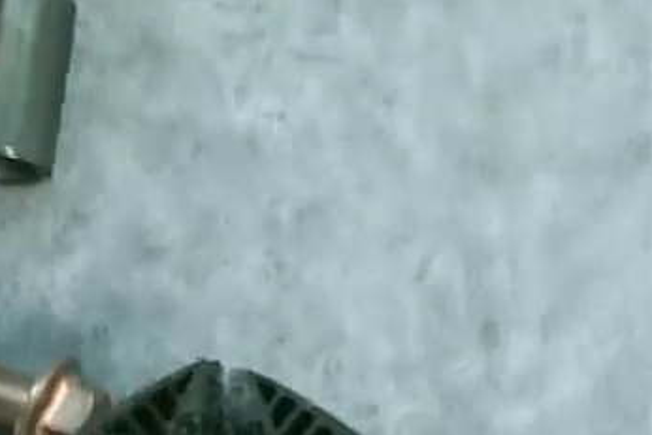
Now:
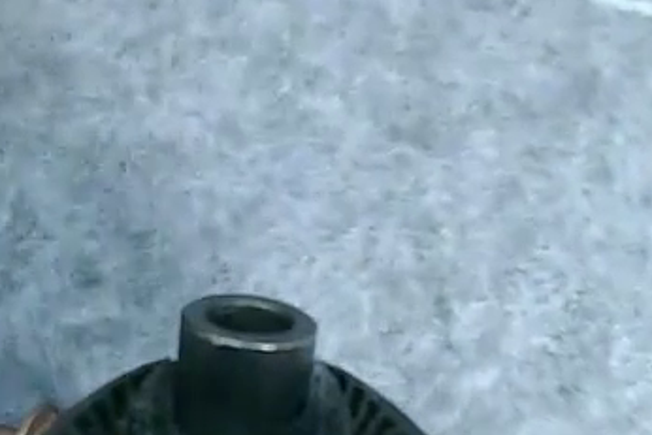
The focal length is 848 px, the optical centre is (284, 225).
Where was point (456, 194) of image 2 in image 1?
[517, 228]
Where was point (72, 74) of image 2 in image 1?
[166, 60]
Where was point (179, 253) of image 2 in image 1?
[239, 241]
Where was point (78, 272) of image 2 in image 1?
[135, 242]
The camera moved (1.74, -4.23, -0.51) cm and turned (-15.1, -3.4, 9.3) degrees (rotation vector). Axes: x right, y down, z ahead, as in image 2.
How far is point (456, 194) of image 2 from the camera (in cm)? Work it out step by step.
Match in image 1: (517, 228)
Lens distortion: small
Corrected for the turn = (517, 228) rotated by (15.1, 3.4, -9.3) degrees = (561, -47)
Shift in y = -47 - 194 = -241 px
Pixels from centre = -47 - 225 = -272 px
Depth = (focal length × move down - pixels from centre × move ahead) / shift = (848 × (-4.23) - (-272) × (-0.51)) / (-241) = (-3587.04 - 138.72) / (-241) = -3725.76 / (-241) = 15.5 cm
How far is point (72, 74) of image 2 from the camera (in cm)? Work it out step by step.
Match in image 1: (166, 60)
Lens distortion: small
Corrected for the turn = (166, 60) rotated by (15.1, 3.4, -9.3) degrees = (163, -167)
Shift in y = -167 - 74 = -241 px
Pixels from centre = -167 - 225 = -392 px
Depth = (focal length × move down - pixels from centre × move ahead) / shift = (848 × (-4.23) - (-392) × (-0.51)) / (-241) = (-3587.04 - 199.92) / (-241) = -3786.96 / (-241) = 15.7 cm
